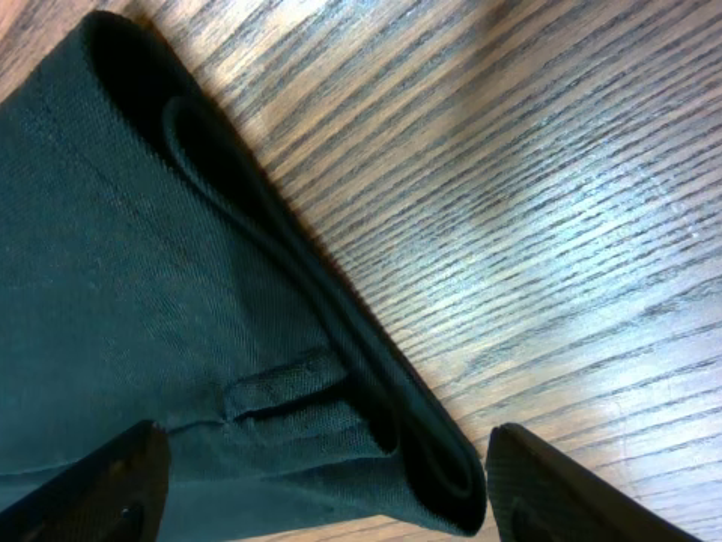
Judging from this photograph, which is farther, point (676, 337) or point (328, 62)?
point (676, 337)

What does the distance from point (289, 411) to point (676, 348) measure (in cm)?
10.4

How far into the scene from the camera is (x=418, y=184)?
11.1 centimetres

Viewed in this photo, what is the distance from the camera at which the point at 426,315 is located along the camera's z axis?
0.13m

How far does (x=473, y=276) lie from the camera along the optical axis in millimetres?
124

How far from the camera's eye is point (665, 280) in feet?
0.38

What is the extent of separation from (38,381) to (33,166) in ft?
0.31

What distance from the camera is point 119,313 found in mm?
135

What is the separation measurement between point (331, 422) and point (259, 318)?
0.04 meters

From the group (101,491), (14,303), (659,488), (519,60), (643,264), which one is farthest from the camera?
(659,488)

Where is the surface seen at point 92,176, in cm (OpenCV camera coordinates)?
(-6.0, -2.1, 10.4)

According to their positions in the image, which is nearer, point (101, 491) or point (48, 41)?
point (101, 491)

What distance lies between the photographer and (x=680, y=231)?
10.9 cm

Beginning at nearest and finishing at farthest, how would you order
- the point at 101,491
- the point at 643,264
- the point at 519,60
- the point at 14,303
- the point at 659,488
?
1. the point at 101,491
2. the point at 519,60
3. the point at 643,264
4. the point at 14,303
5. the point at 659,488

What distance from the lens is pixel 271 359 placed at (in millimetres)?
136

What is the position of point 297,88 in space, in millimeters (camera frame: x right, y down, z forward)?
(-13, -38, 101)

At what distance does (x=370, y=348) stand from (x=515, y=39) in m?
0.08

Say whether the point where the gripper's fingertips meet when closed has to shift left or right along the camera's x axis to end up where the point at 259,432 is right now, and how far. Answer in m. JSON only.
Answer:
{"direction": "left", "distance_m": 0.024}

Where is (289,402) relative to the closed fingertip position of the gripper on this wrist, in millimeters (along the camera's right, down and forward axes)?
(-14, 4, 46)

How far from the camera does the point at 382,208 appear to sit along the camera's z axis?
4.55 inches

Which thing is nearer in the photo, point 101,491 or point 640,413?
point 101,491

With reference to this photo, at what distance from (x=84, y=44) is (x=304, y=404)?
0.336 feet

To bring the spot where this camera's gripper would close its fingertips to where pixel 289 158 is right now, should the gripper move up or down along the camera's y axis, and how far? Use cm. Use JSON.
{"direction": "up", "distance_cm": 6.0}

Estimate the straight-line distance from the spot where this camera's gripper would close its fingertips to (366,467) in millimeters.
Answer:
62

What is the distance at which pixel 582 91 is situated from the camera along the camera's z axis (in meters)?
0.10

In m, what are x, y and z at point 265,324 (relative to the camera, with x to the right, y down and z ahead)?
(-0.025, 0.014, 0.128)

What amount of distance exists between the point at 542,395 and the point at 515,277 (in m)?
0.04
